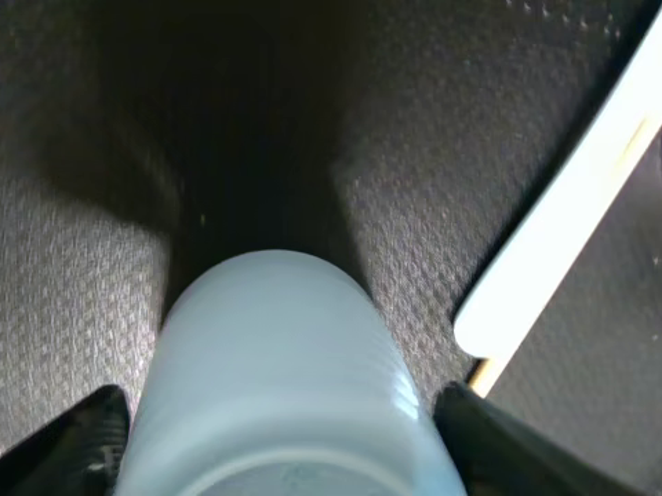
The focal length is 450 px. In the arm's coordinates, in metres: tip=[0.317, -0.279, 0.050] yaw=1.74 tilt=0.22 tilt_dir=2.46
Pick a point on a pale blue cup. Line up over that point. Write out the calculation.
Pale blue cup: at (282, 412)
Spot straight below the gripper: (253, 301)
Gap right in the picture ≈ -0.004 m
Gap up in the picture ≈ 0.019 m, ignoring height (the point only appears below the landing spot because of the viewpoint)
Picture right, in the arm's axes = (cos(yaw), sin(yaw)) = (cos(1.74), sin(1.74)) = (-0.168, 0.986)
Picture up, in the arm's axes = (-sin(yaw), cos(yaw)) = (-0.986, -0.168)
Move = gap right × picture right + gap up × picture up = -0.004 × (-0.168, 0.986) + 0.019 × (-0.986, -0.168) = (-0.018, -0.007) m
Target = tip + move = (0.317, -0.279) + (-0.018, -0.007) = (0.299, -0.286) m
Distance to move = √((-0.018)² + (-0.007)²) = 0.019 m
Already lined up (within 0.02 m)? 0.019 < 0.02, so yes
